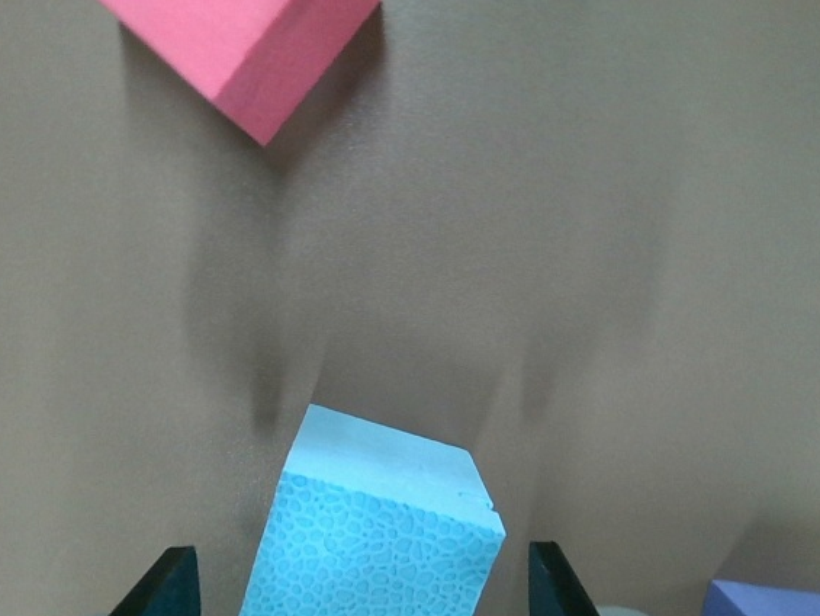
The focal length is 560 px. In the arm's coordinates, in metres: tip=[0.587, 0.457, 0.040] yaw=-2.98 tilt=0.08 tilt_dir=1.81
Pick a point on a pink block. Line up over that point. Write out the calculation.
Pink block: pixel (254, 55)
Spot straight below the gripper: (364, 554)
Error right in the image ~ -0.021 m
Error up in the image ~ 0.132 m
Image right, in the arm's axes = (cos(yaw), sin(yaw)) = (cos(-2.98), sin(-2.98)) = (-0.987, -0.161)
Image up, in the arm's axes = (-sin(yaw), cos(yaw)) = (0.161, -0.987)
Move = error right * image right + error up * image up = -0.021 * (-0.987, -0.161) + 0.132 * (0.161, -0.987) = (0.042, -0.127) m
New position = tip + move = (0.587, 0.457) + (0.042, -0.127) = (0.629, 0.330) m
Distance to move = sqrt(0.042**2 + (-0.127)**2) = 0.134 m
Already lined up (within 0.02 m)? 0.134 >= 0.02, so no
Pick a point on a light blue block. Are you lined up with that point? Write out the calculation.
Light blue block: pixel (383, 536)
Spot straight below the gripper: (364, 554)
Error right in the image ~ 0.007 m
Error up in the image ~ 0.018 m
Image right, in the arm's axes = (cos(yaw), sin(yaw)) = (cos(-2.98), sin(-2.98)) = (-0.987, -0.161)
Image up, in the arm's axes = (-sin(yaw), cos(yaw)) = (0.161, -0.987)
Move = error right * image right + error up * image up = 0.007 * (-0.987, -0.161) + 0.018 * (0.161, -0.987) = (-0.004, -0.019) m
New position = tip + move = (0.587, 0.457) + (-0.004, -0.019) = (0.583, 0.438) m
Distance to move = sqrt((-0.004)**2 + (-0.019)**2) = 0.019 m
Lined up (within 0.02 m)? 0.019 < 0.02, so yes
